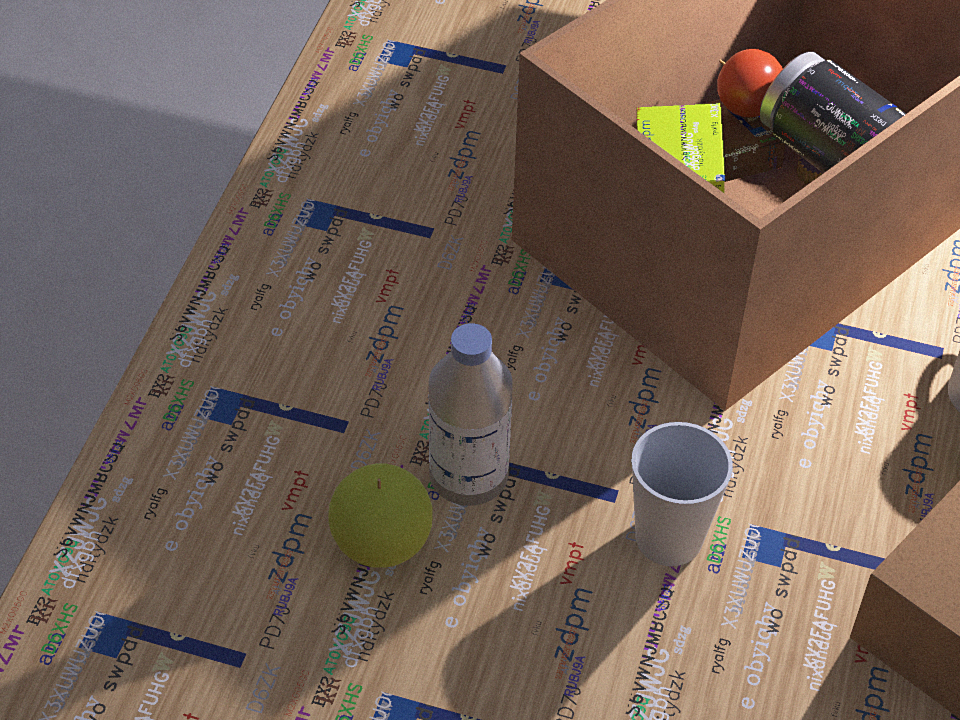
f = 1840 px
Prompt: depth of the bottle at pixel (469, 419)
Response: 1.38 m from the camera.

Prompt: Can you measure the bottle at pixel (469, 419) to the jar at pixel (824, 110)?
Response: ~0.42 m

Prompt: Please report the distance between the lens and the cup at pixel (678, 476).
Response: It's roughly 1.44 m from the lens.

Prompt: From the camera's point of view, which is nearer: pixel (34, 472) or the jar at pixel (824, 110)?
Response: The nearer one is the jar at pixel (824, 110).

Prompt: Checking: how far is pixel (815, 376) from my camera right now?
Response: Its depth is about 1.56 m.

Prompt: Report the depth value at pixel (749, 84).
Response: Close to 1.60 m.

Prompt: What depth does the camera see pixel (886, 81) at?
Response: The camera is 1.73 m from pixel (886, 81).

Prompt: If I'm looking through this camera, how far away is pixel (642, 98)?
Response: Close to 1.65 m.

